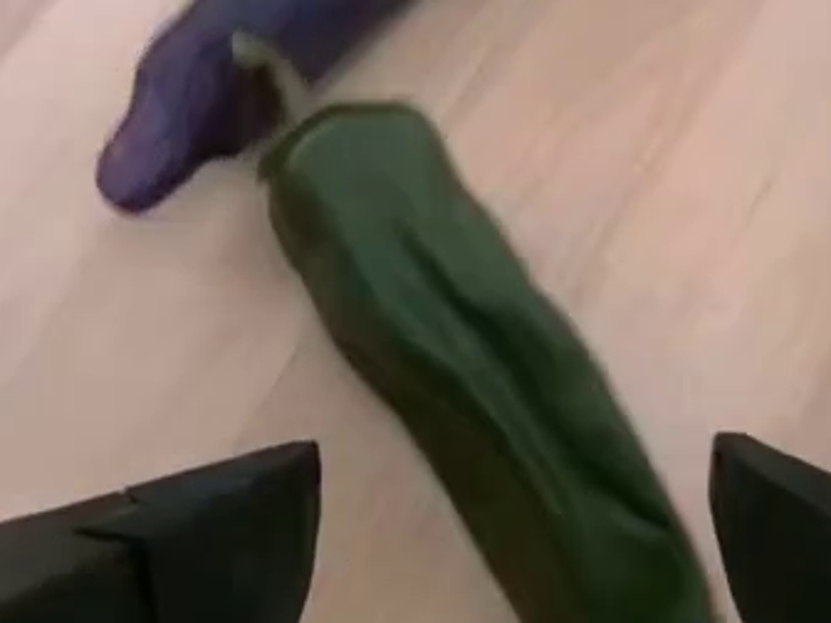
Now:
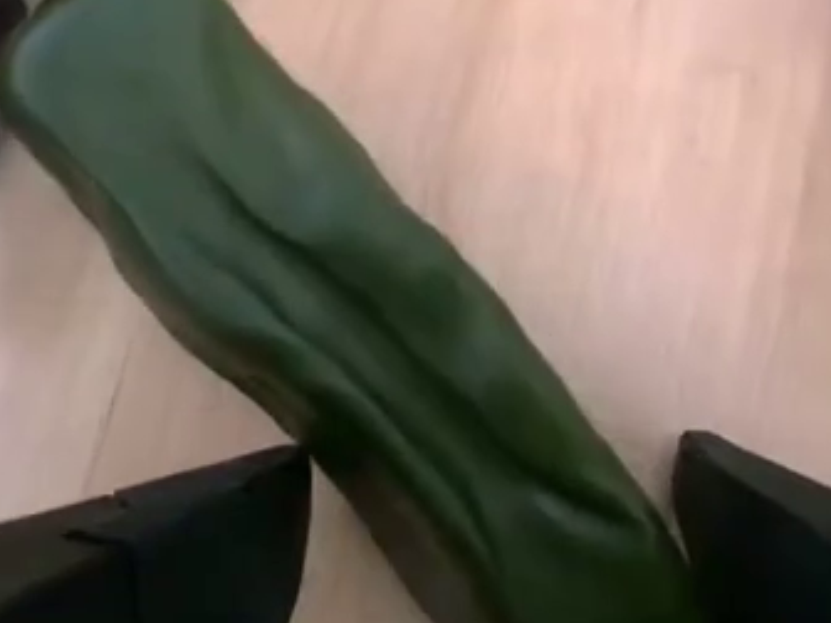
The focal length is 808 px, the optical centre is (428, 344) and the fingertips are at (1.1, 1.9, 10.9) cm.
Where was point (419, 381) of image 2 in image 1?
[536, 422]
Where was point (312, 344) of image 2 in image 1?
[472, 379]
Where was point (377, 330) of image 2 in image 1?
[521, 378]
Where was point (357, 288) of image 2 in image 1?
[519, 346]
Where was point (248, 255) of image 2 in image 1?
[436, 306]
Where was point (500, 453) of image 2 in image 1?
[591, 472]
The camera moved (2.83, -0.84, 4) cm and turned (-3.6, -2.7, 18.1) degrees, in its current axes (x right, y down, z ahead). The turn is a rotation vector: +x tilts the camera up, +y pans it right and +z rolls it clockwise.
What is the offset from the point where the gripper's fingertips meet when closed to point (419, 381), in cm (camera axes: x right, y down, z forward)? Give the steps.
Same point in image 1: (536, 422)
Lens distortion: small
With the camera's turn undone = (536, 422) rotated by (3.6, 2.7, -18.1) degrees = (585, 329)
Parallax in x = 585 - 419 = 166 px
Pixels from centre = 585 - 428 = 157 px
Depth = (focal length × move right - pixels from centre × move ahead) / parallax = (808 × 2.83 - 157 × 4) / 166 = (2286.64 - 628) / 166 = 1658.64 / 166 = 10.0 cm
Right of the camera = (x - centre x) × depth / focal length = (419 - 428) × 10.0 / 808 = -0.1 cm
Down from the camera = (y - centre y) × depth / focal length = (381 - 344) × 10.0 / 808 = 0.5 cm
From the fingertips = (right, down, depth) - fingertips = (-0.1, 0.5, 10.0) - (1.1, 1.9, 10.9) = (-1.2, -1.4, -0.9) cm
Is that point where the fingertips would close? maybe
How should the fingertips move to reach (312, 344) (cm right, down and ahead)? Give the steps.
Same point in image 1: (472, 379)
Lens distortion: small
With the camera's turn undone = (472, 379) rotated by (3.6, 2.7, -18.1) degrees = (510, 308)
Parallax in x = 510 - 312 = 198 px
Pixels from centre = 510 - 428 = 82 px
Depth = (focal length × move right - pixels from centre × move ahead) / parallax = (808 × 2.83 - 82 × 4) / 198 = (2286.64 - 328) / 198 = 1958.64 / 198 = 9.9 cm
Right of the camera = (x - centre x) × depth / focal length = (312 - 428) × 9.9 / 808 = -1.4 cm
Down from the camera = (y - centre y) × depth / focal length = (344 - 344) × 9.9 / 808 = 0.0 cm
From the fingertips = (right, down, depth) - fingertips = (-1.4, 0.0, 9.9) - (1.1, 1.9, 10.9) = (-2.5, -1.9, -1.0) cm
Is that point where the fingertips would close? no
